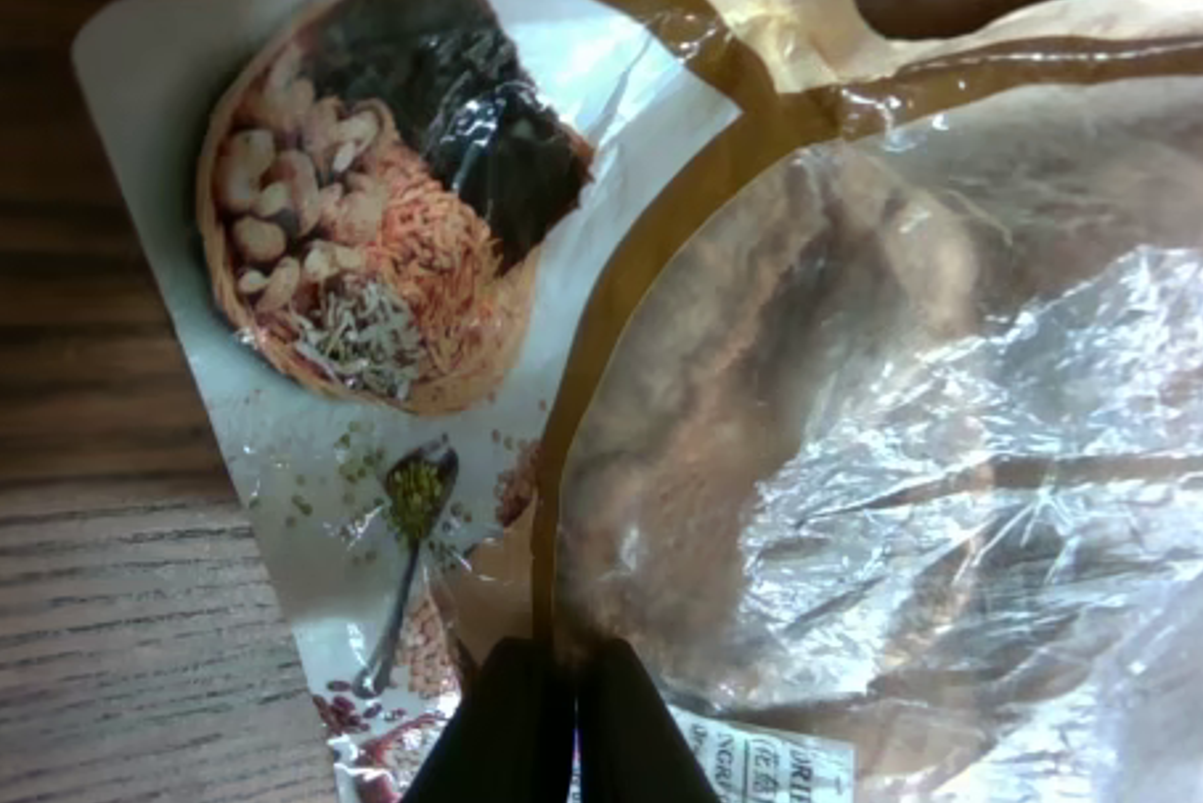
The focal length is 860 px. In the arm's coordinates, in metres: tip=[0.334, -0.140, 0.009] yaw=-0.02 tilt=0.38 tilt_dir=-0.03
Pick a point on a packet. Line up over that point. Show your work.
Packet: at (796, 348)
Spot straight below the gripper: (498, 604)
Gap right in the picture: about 0.040 m
Gap up in the picture: about 0.028 m
Picture right, in the arm's axes = (cos(yaw), sin(yaw)) = (cos(-0.02), sin(-0.02)) = (1.000, -0.020)
Picture up, in the arm's axes = (-sin(yaw), cos(yaw)) = (0.020, 1.000)
Move = gap right * picture right + gap up * picture up = 0.040 * (1.000, -0.020) + 0.028 * (0.020, 1.000) = (0.041, 0.027) m
Target = tip + move = (0.334, -0.140) + (0.041, 0.027) = (0.375, -0.113) m
Length of the move = sqrt(0.041^2 + 0.027^2) = 0.049 m
Already lined up (within 0.02 m)? 0.049 >= 0.02, so no
